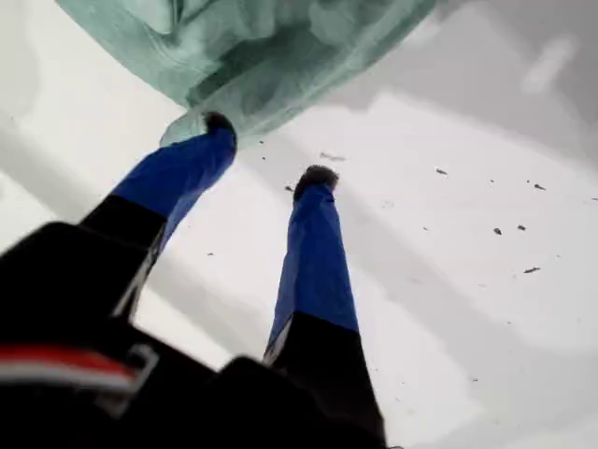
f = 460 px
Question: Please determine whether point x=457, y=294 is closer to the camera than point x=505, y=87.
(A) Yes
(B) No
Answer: B

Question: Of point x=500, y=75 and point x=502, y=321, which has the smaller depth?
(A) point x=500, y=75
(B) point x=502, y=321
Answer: A

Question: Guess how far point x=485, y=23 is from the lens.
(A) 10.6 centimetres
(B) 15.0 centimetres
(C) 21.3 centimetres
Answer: B

